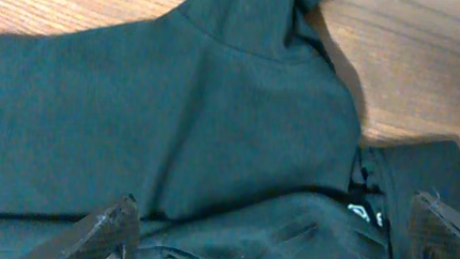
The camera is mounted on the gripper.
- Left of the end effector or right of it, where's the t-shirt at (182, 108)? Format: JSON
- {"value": "left"}
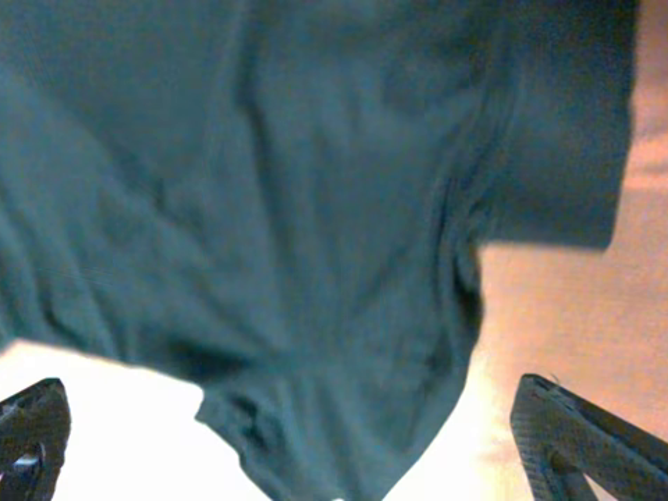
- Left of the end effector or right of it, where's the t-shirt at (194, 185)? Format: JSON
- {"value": "left"}
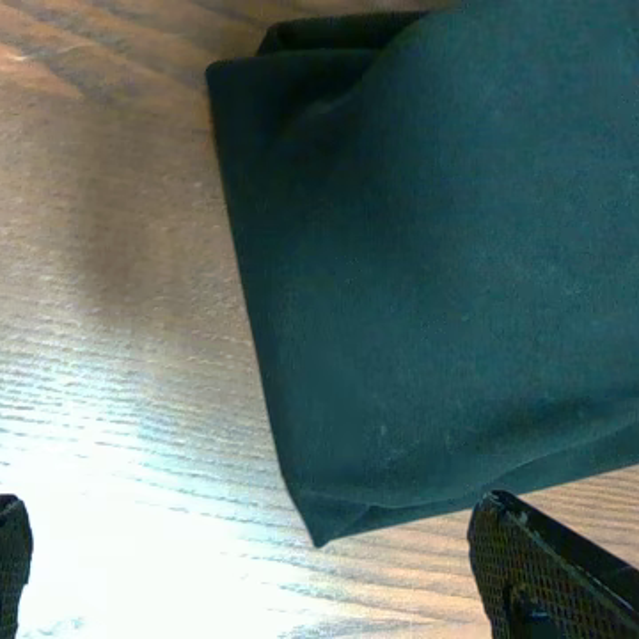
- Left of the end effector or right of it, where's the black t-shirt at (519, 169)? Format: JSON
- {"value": "right"}
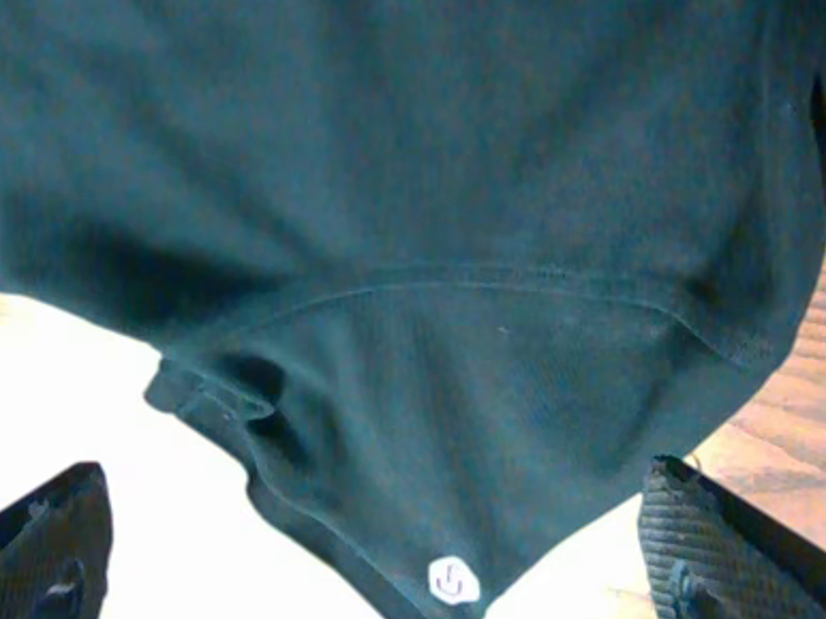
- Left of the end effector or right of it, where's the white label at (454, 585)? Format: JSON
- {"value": "right"}
